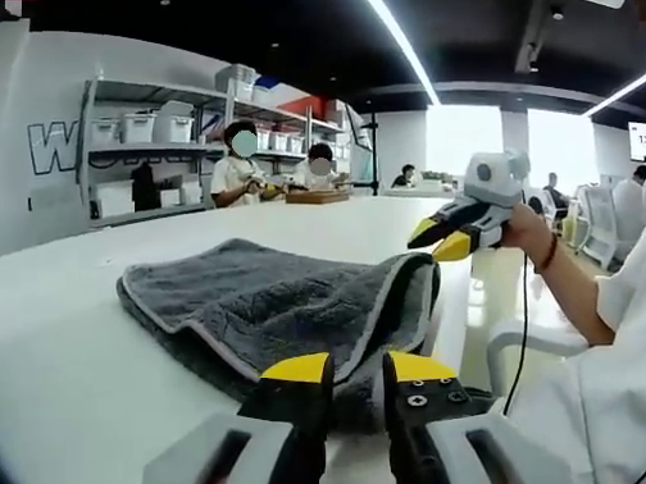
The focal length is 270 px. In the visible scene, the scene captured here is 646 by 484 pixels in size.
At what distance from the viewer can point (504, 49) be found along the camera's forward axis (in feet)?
8.342

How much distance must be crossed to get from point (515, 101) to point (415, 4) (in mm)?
3609

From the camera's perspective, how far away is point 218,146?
243.3 centimetres

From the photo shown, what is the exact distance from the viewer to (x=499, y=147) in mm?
4634

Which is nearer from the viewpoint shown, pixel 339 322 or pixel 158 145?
pixel 339 322

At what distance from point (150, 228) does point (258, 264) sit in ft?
2.332

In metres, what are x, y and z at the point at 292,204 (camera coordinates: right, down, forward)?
(-0.165, -0.203, 1.454)

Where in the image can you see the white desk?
[55,363]

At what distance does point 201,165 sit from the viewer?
9.671 ft

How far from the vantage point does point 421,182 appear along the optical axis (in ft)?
11.078

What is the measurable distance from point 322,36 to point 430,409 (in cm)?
388.6

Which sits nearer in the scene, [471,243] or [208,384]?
[208,384]

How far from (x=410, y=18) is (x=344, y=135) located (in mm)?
2804

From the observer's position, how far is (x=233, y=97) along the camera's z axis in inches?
98.09

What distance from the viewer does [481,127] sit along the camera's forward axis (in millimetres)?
4757

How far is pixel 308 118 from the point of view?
3.661 metres

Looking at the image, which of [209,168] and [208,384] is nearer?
[208,384]

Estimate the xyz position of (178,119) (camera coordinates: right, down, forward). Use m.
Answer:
(-1.301, -1.046, 1.970)
